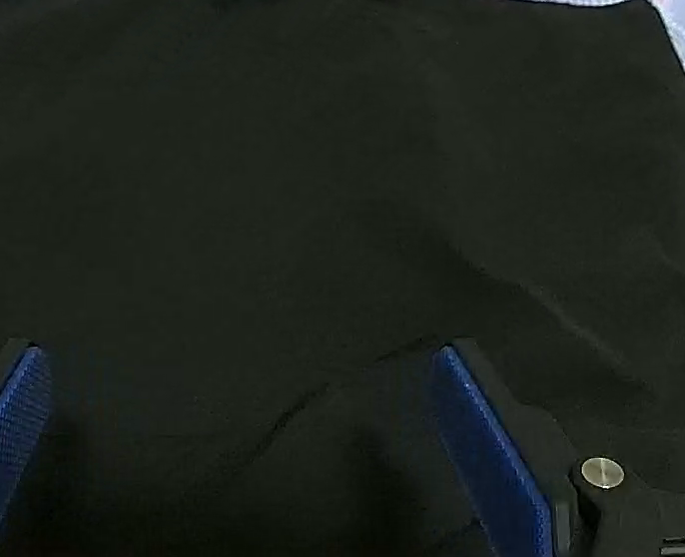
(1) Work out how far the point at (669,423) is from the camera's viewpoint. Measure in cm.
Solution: 21.7 centimetres or so.
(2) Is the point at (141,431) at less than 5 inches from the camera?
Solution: No
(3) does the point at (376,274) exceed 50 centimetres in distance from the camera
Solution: No
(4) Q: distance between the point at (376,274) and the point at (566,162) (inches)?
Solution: Around 4.4 inches.
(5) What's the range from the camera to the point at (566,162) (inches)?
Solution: About 10.3 inches from the camera.
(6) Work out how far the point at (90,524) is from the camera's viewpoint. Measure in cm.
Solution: It's 15.9 centimetres away.
